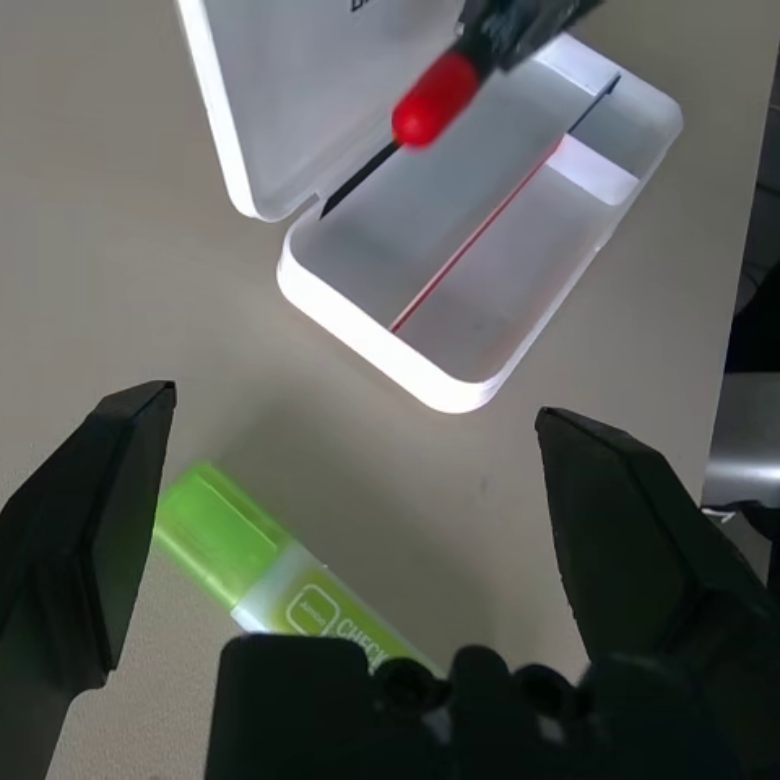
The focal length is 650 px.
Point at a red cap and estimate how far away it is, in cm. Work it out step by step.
Pixel: (449, 85)
Edge pixels: (397, 141), (470, 62)
Apparent size = sqrt((470 - 397)^2 + (141 - 62)^2) = 108 px
Real size ≈ 2.0 cm
Distance = focal length * real size / apparent size = 650 * 2.0 / 108 = 12.0 cm
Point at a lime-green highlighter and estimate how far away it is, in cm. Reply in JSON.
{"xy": [275, 589], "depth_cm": 16.3}
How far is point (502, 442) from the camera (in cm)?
20.7
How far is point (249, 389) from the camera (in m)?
0.202
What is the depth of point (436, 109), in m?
0.126
